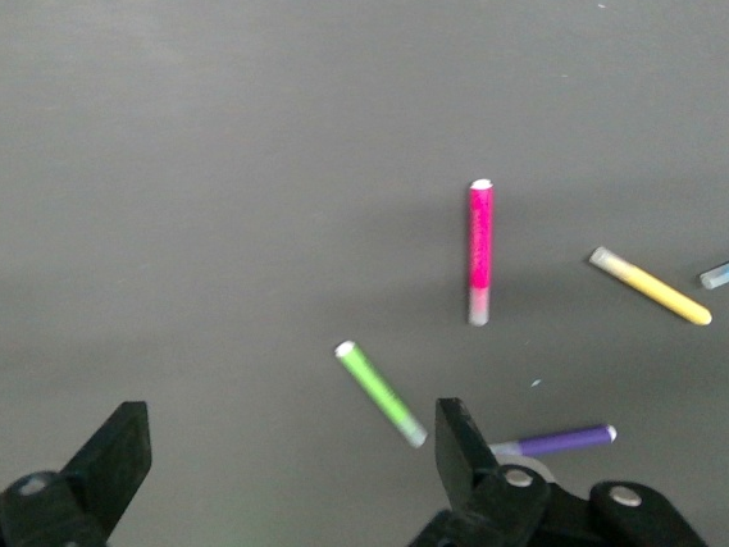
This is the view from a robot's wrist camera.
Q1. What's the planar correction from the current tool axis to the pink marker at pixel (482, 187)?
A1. 14.5 cm right / 8.8 cm up

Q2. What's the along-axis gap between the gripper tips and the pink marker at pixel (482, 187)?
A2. ~27.2 cm

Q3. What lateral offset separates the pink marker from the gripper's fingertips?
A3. 14.5 cm right

